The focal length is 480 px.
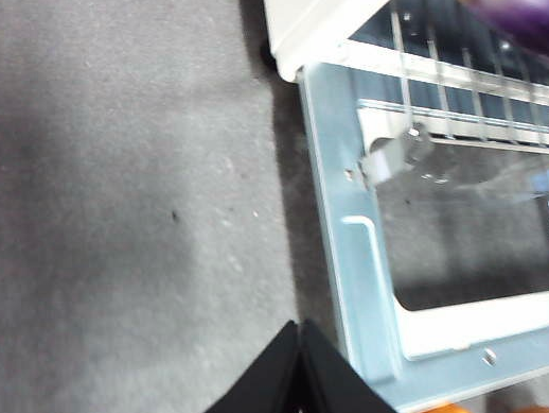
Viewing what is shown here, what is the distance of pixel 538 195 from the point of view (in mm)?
369

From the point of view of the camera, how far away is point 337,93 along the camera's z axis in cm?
23.8

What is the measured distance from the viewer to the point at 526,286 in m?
0.333

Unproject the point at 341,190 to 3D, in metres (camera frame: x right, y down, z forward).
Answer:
(0.031, -0.007, 0.218)

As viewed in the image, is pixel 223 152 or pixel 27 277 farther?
pixel 223 152

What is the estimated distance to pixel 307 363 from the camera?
0.097 meters

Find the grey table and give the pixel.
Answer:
(111, 228)

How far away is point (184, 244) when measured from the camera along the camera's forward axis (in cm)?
22.5

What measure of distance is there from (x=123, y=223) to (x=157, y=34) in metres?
0.100

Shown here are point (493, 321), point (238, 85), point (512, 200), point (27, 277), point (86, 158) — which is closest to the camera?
point (27, 277)

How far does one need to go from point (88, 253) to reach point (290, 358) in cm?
13.2

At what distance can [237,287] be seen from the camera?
23.1cm

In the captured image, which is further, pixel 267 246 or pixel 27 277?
pixel 267 246

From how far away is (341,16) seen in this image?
200mm

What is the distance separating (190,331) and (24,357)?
6.3cm

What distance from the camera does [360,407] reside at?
0.077m

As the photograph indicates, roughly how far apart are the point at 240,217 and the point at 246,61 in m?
0.091

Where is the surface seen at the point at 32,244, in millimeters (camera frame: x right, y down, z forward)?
(-95, 15, 196)
